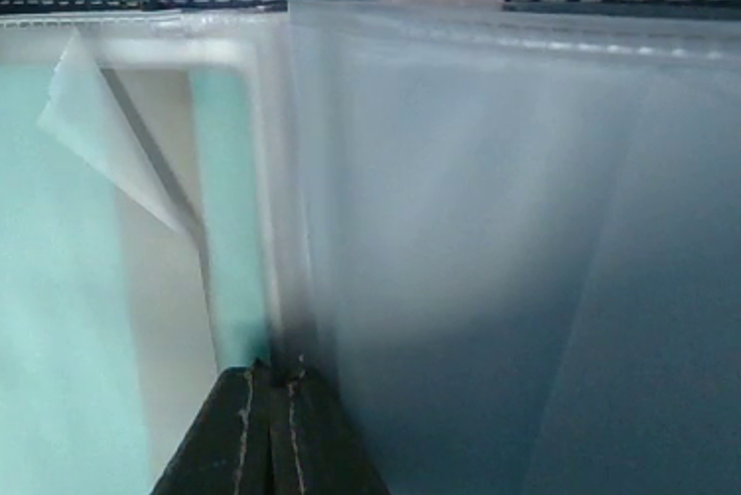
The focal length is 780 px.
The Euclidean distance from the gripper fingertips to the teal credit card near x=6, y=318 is 4.2 centimetres.
